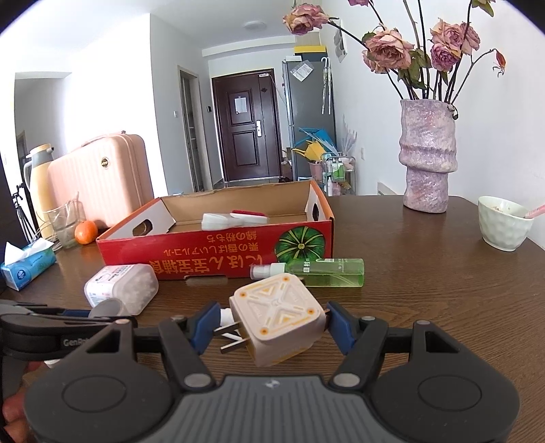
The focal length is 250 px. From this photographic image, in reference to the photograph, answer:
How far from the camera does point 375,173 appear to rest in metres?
1.467

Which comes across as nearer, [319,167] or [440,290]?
[440,290]

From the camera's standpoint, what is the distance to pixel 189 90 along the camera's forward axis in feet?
10.965

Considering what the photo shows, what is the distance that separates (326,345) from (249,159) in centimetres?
477.0

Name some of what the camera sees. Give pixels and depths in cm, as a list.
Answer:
- beige cube-shaped plug adapter (278, 320): 11.5 cm

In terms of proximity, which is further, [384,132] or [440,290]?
[384,132]

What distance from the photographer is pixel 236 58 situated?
12.062 ft

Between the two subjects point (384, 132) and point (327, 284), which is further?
point (384, 132)

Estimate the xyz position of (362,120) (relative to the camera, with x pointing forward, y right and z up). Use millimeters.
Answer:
(1601, 647, 912)

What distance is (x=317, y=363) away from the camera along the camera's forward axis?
0.189 m

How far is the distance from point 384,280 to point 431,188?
0.988ft

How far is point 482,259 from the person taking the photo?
0.932 feet

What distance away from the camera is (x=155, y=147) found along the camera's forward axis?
248.1cm

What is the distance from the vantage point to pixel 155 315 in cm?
25.9

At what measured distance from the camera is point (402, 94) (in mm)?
869

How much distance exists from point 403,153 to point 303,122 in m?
2.593

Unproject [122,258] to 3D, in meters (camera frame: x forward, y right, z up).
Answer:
(0.308, -0.209, -0.017)

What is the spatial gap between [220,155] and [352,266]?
4802 mm
